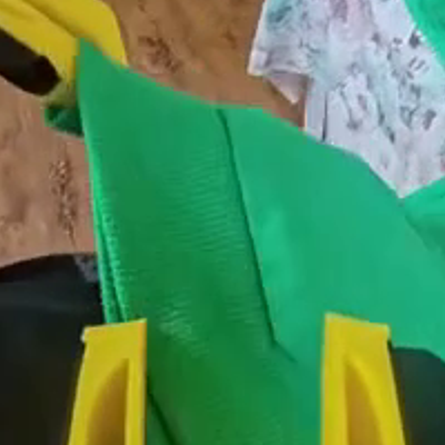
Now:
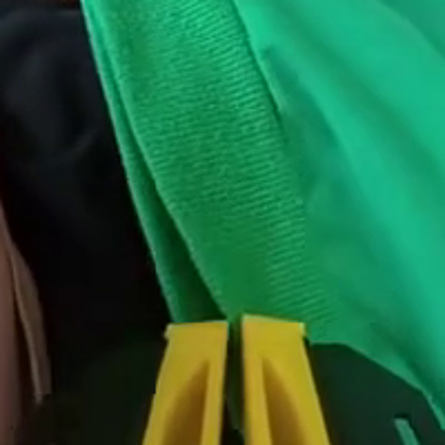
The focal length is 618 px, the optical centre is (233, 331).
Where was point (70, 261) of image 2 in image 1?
out of view
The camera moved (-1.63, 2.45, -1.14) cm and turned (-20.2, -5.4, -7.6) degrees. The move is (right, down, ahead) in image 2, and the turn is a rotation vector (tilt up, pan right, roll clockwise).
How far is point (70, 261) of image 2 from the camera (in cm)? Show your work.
In image 1: out of view, so can't triangulate
Depth ≈ 21.3 cm
